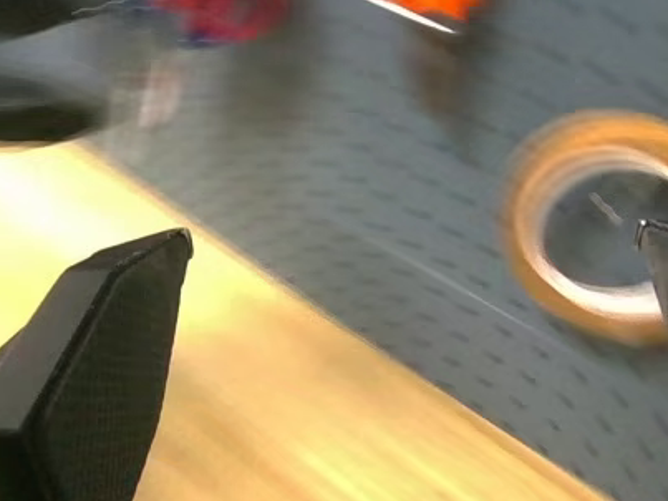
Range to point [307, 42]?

35.7 cm

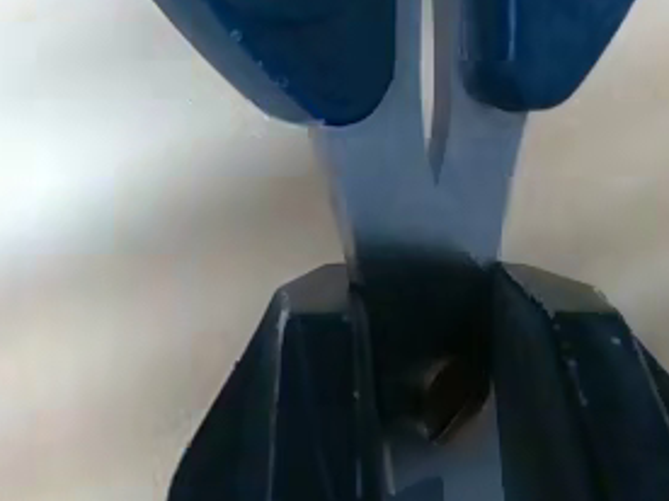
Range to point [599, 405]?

7.3 cm

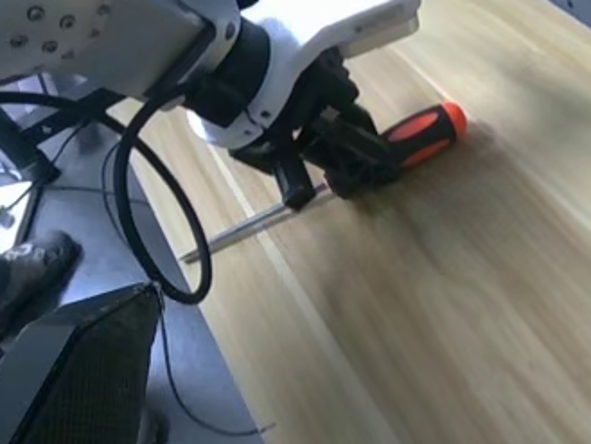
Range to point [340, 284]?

37.8 cm

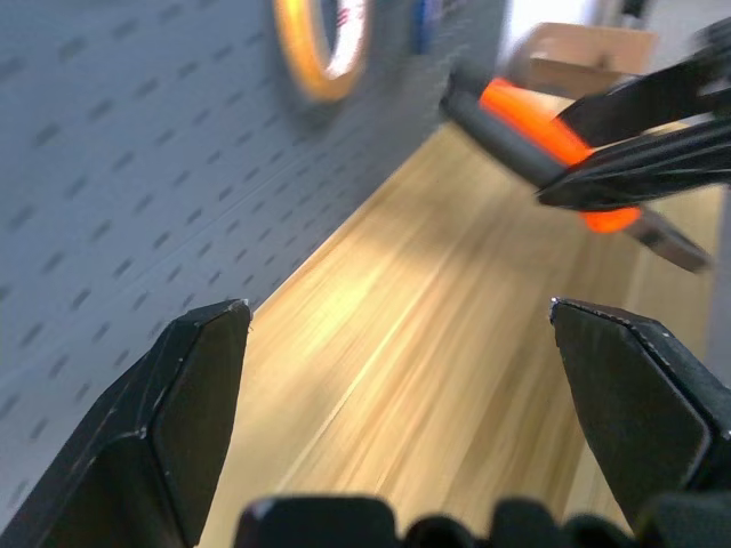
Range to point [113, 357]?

23.9 cm

